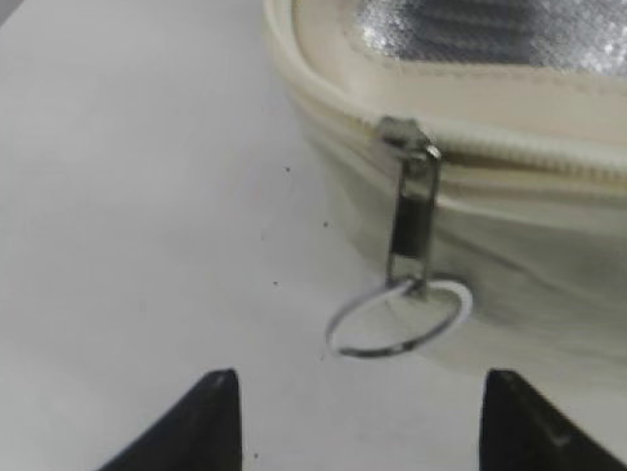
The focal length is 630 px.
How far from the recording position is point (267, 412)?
0.21 meters

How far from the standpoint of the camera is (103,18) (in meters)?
0.31

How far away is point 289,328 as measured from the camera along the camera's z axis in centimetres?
22.5

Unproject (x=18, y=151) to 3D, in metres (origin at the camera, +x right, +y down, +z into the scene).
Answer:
(-0.127, -0.037, 0.284)

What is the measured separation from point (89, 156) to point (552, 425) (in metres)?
0.23

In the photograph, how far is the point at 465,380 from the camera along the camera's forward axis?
0.20 m

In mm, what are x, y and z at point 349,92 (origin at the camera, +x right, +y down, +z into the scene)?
(6, -24, 105)

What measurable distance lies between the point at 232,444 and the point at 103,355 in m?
0.14

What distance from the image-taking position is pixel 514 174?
92 millimetres

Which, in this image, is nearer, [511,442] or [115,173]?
[511,442]

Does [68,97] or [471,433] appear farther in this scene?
[68,97]

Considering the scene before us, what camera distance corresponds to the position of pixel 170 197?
25.9cm

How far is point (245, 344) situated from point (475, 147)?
152 mm

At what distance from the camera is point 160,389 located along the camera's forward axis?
0.741 ft

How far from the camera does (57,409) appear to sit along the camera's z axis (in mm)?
231

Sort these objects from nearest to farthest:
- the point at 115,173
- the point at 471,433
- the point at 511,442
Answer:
the point at 511,442
the point at 471,433
the point at 115,173

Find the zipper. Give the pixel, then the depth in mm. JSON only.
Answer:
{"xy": [537, 157], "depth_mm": 89}

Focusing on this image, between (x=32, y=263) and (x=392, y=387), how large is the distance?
15.1cm

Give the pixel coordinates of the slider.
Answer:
(410, 209)
